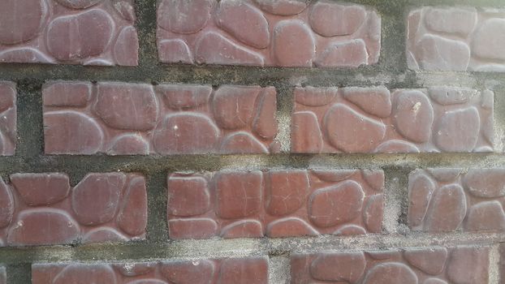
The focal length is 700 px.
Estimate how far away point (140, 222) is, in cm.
65.4
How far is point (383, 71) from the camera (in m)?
0.673
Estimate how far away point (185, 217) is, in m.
0.658
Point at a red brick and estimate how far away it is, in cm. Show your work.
Location: (157, 119)
Endpoints: (44, 118), (276, 121)
Size in the image = √((276 − 44)² + (121 − 118)²) = 232 px
Physical size ≈ 21.5 cm
Depth = focal length × physical size / size in the image = 700 × 21.5 / 232 = 64.9 cm
